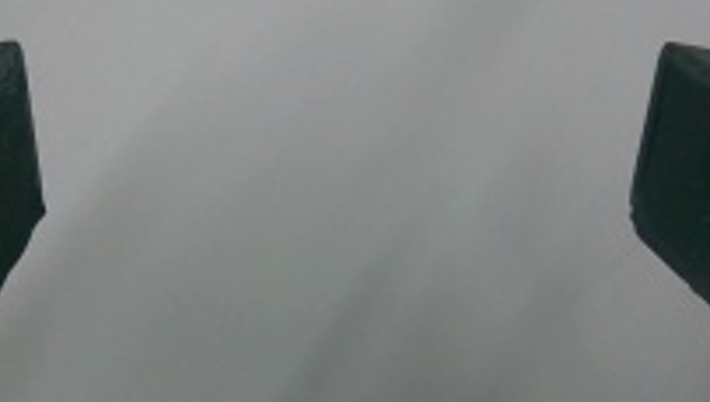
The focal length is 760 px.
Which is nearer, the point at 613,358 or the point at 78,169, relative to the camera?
the point at 613,358

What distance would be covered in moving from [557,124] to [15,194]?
0.115 metres

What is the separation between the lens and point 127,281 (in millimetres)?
156

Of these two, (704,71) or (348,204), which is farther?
(348,204)

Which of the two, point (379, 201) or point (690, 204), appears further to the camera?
point (379, 201)

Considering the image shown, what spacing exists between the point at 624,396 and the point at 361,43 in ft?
0.304

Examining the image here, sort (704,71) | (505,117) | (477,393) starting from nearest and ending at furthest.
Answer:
(704,71) → (477,393) → (505,117)

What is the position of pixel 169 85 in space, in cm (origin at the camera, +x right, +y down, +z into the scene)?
(-4.4, -2.7, 17.6)

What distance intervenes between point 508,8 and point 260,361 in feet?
0.328

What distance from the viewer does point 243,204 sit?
0.532 ft

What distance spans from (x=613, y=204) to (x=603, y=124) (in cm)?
1.9

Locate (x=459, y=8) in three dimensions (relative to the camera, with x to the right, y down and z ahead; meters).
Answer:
(0.025, -0.047, 0.182)

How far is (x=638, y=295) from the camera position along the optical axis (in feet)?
0.491

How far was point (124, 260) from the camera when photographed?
15.8cm

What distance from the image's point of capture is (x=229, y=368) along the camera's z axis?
14.7cm

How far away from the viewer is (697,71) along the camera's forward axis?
9.1 centimetres

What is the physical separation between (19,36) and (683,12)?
0.162 m

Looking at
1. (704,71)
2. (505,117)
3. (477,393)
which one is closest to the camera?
(704,71)

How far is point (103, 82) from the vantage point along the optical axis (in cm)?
17.8

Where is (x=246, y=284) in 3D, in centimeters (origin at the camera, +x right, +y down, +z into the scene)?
(-2.2, 1.7, 15.4)

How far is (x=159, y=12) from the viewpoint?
0.610 feet

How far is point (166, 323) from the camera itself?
152 mm
